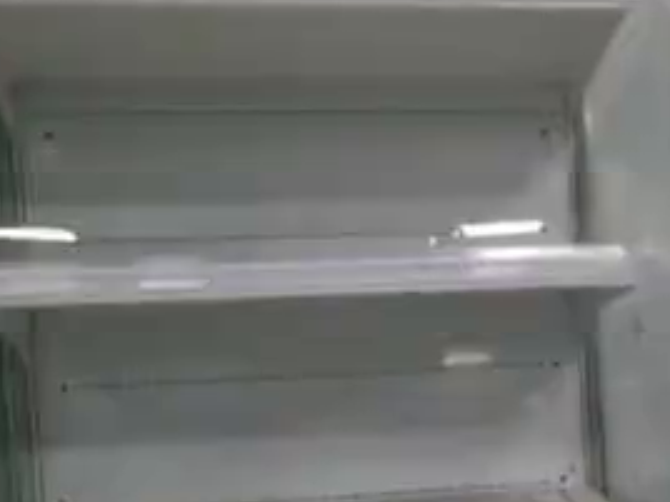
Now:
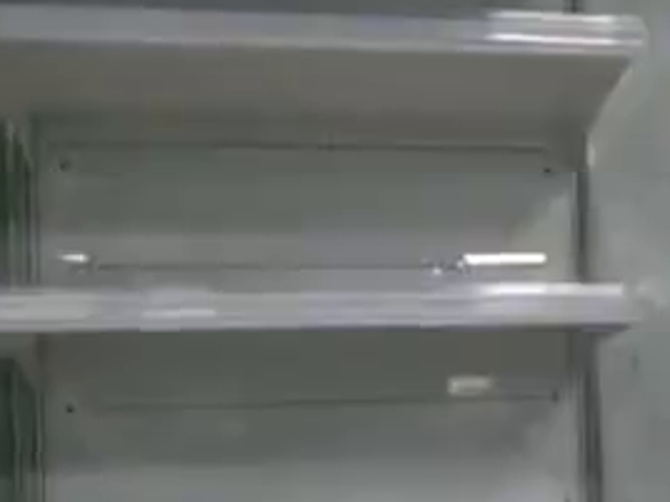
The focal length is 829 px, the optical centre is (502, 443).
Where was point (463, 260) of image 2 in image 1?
[460, 229]
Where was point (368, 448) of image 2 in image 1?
[368, 420]
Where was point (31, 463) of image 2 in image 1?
[26, 443]
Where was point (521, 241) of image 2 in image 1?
[517, 205]
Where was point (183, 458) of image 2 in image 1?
[181, 434]
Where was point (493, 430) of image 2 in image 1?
[494, 399]
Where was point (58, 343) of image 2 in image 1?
[49, 320]
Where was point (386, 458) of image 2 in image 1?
[386, 430]
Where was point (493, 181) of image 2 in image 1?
[488, 144]
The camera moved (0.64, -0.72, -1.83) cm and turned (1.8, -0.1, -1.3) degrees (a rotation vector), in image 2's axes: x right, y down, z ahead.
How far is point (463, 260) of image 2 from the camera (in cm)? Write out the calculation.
Match in image 1: (460, 229)
Lens distortion: small
With the camera's turn undone = (460, 229) rotated by (-1.8, 0.1, 1.3) degrees = (466, 256)
Disparity in y = 256 - 260 = -4 px, too small to triangulate
Estimated depth: about 143.5 cm
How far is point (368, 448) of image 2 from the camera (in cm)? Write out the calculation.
Match in image 1: (368, 420)
Lens distortion: small
With the camera's turn undone = (368, 420) rotated by (-1.8, 0.1, 1.3) degrees = (370, 443)
Disparity in y = 443 - 448 = -5 px, too small to triangulate
Estimated depth: about 139.5 cm
